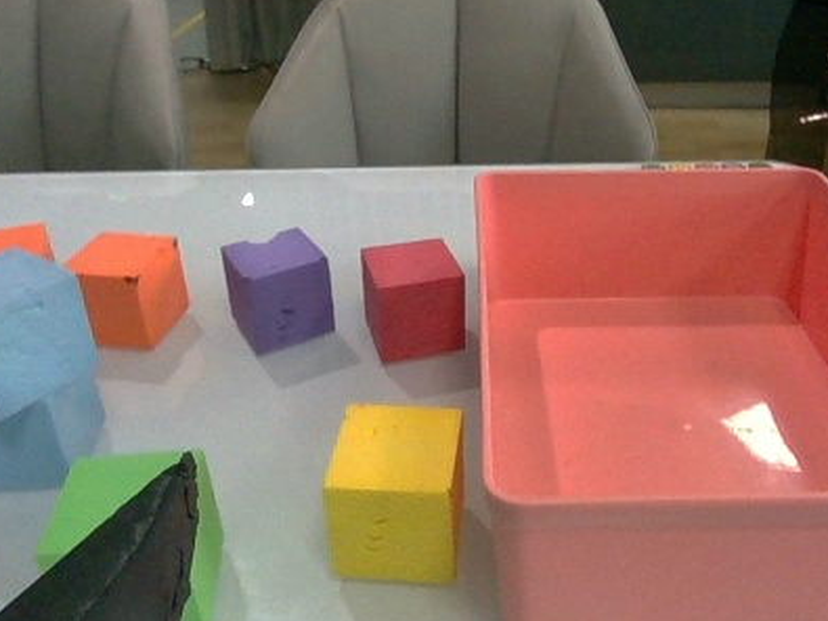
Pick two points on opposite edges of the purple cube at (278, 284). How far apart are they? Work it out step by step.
Actual size ≈ 7.3 cm
Edges: (267, 241), (293, 343)
Size in the image = √((293 − 267)² + (343 − 241)²) = 105 px
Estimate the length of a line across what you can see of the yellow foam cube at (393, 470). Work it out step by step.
Actual size ≈ 8.4 cm
Edges: (393, 405), (393, 580)
Size in the image = 580 − 405 = 175 px
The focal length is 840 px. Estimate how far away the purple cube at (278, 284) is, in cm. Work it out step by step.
Depth = focal length × actual size ÷ size in the image = 840 × 7.3 ÷ 105 = 58.4 cm
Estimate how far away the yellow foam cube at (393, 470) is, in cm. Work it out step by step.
Depth = focal length × actual size ÷ size in the image = 840 × 8.4 ÷ 175 = 40.3 cm
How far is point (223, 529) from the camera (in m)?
0.443
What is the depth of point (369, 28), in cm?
103.1
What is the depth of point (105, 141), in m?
1.071
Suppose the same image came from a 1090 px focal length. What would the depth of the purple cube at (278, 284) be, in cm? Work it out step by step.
Depth = focal length × actual size ÷ size in the image = 1090 × 7.3 ÷ 105 = 75.8 cm
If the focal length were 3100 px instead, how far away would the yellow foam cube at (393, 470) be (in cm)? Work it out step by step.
Depth = focal length × actual size ÷ size in the image = 3100 × 8.4 ÷ 175 = 148.8 cm
